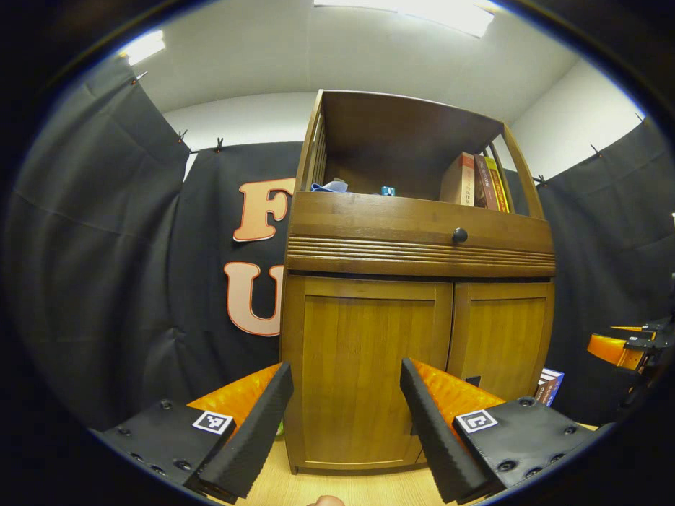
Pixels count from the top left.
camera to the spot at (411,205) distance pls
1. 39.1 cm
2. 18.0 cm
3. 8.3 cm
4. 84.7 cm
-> 1
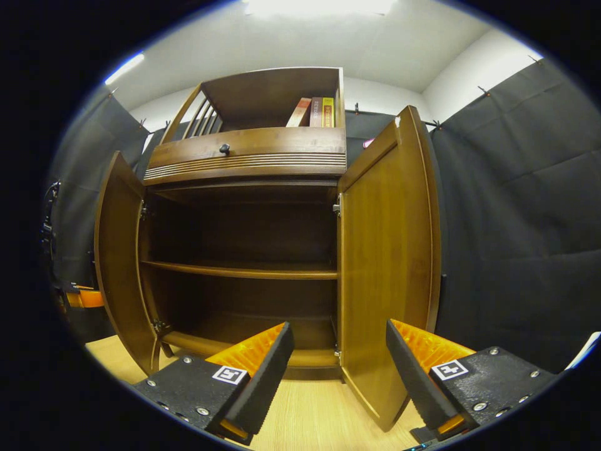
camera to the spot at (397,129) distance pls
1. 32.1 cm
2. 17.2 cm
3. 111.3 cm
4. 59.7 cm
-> 2
